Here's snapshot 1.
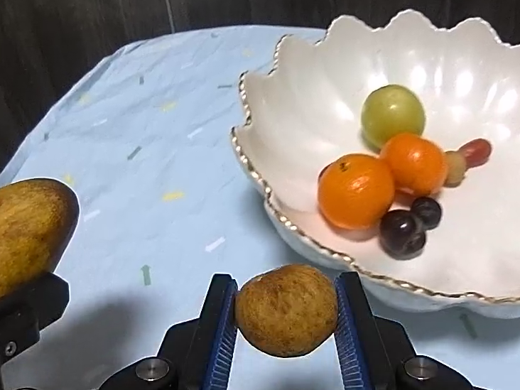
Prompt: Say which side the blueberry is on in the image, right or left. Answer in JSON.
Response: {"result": "right"}

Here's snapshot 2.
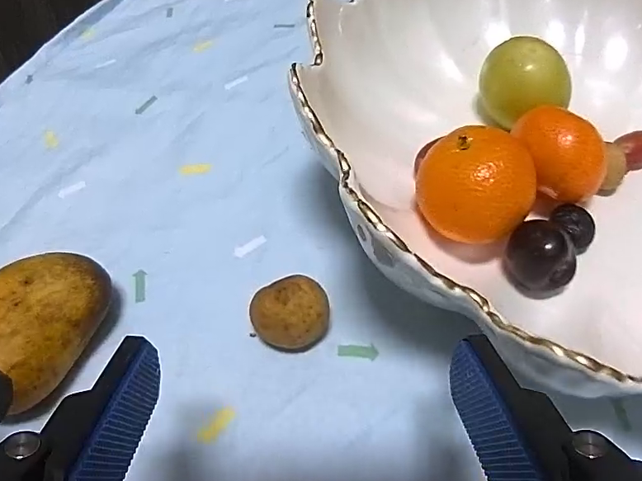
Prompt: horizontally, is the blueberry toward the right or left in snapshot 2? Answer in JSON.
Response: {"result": "right"}

